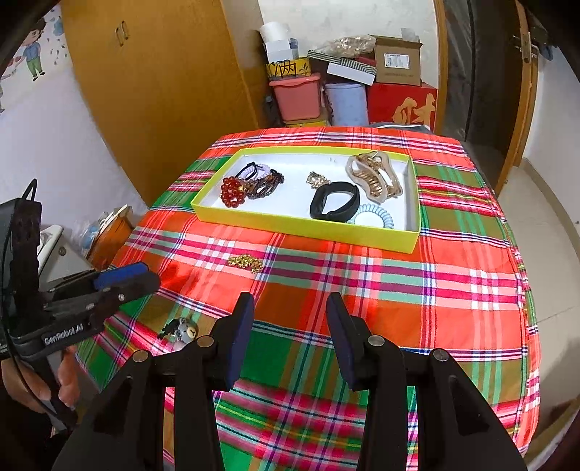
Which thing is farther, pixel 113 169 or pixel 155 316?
pixel 113 169

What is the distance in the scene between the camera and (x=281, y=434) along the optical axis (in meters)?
0.125

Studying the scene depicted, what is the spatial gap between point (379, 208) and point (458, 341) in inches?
6.84

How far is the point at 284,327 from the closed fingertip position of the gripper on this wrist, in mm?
69

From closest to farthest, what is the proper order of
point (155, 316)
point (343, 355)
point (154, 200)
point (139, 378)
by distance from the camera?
point (139, 378) < point (343, 355) < point (155, 316) < point (154, 200)

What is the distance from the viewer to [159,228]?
31.8 cm

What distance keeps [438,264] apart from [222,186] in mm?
289

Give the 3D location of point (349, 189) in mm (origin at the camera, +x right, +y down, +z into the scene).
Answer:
(76, -67, 267)

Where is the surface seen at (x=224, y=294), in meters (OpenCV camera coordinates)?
(-0.066, 0.053, 0.221)

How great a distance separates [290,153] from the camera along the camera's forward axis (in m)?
0.338

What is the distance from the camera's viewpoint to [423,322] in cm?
16.1

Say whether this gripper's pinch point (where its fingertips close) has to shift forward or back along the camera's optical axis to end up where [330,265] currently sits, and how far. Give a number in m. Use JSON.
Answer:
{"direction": "forward", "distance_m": 0.089}

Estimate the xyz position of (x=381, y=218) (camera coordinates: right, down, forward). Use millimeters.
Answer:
(108, -29, 243)

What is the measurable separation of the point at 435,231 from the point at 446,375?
0.208 meters

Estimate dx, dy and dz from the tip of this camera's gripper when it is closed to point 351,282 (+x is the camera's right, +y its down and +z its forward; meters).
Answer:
(0.058, 0.000, 0.073)

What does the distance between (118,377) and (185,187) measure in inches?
15.34

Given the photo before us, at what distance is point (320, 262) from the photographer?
0.223 m

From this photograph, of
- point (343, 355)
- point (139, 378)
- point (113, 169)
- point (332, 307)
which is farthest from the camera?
point (113, 169)

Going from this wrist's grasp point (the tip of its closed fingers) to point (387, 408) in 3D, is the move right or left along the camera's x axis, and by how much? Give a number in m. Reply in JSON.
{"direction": "right", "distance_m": 0.027}

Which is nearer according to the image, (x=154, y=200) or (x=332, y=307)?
(x=332, y=307)

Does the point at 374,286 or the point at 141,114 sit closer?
the point at 374,286

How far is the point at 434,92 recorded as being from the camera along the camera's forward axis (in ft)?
2.520

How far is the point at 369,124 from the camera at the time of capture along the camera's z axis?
3.193 ft

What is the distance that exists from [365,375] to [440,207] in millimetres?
260

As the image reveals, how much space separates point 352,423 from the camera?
0.402 feet

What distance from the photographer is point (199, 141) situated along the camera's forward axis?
31.15 inches

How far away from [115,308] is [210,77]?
2.569ft
